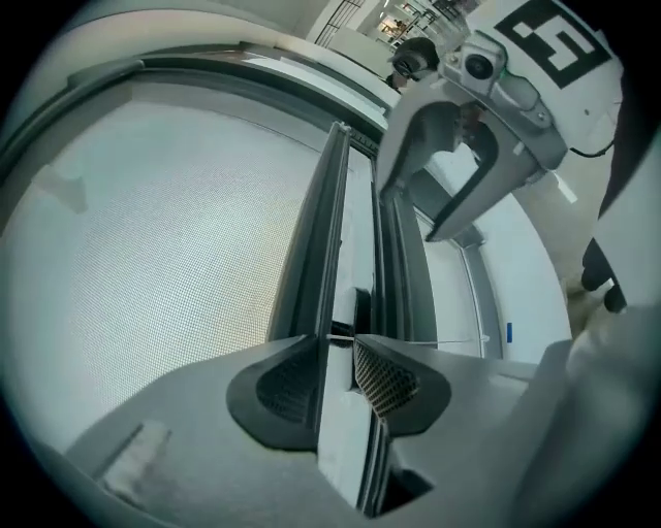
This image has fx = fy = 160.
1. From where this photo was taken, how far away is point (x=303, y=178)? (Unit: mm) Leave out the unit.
265
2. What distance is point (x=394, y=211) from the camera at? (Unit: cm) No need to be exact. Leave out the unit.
25
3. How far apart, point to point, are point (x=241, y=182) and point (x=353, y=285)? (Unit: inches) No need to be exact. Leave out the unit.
9
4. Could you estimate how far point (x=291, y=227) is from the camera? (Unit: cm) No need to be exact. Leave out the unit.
21
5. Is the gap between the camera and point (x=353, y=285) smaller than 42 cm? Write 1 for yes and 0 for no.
1
